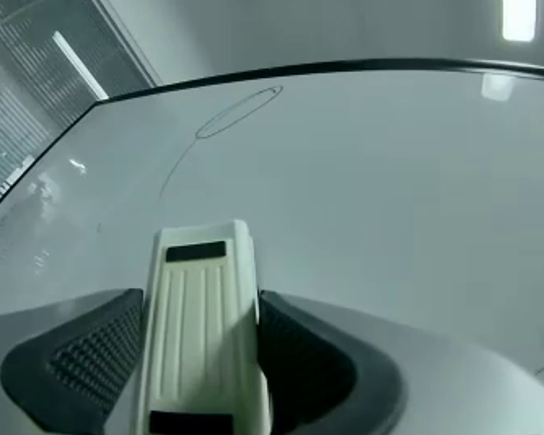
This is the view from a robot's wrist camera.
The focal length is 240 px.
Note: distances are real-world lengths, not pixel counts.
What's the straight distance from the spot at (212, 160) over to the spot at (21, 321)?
Roughly 24.3cm in a straight line.
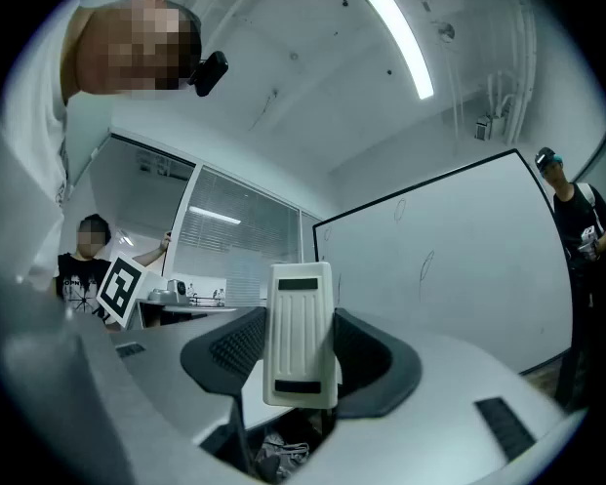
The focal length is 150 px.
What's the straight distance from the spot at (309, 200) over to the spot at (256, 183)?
Roughly 89.4cm in a straight line.
